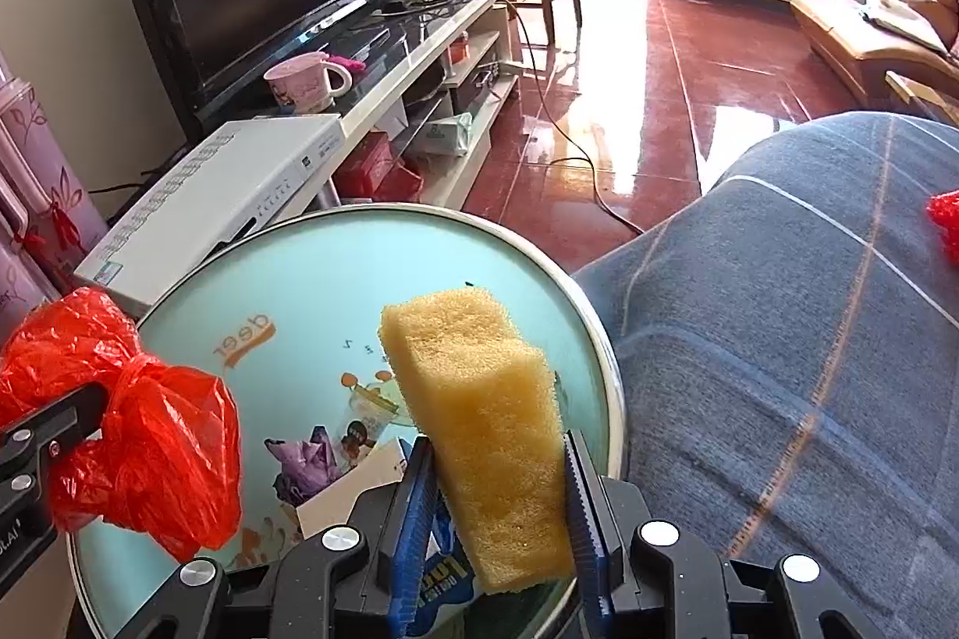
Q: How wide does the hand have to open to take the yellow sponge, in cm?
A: 2.9
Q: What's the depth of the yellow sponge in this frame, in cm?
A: 10.1
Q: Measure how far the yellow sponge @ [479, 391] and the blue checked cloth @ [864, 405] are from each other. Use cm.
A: 11.8
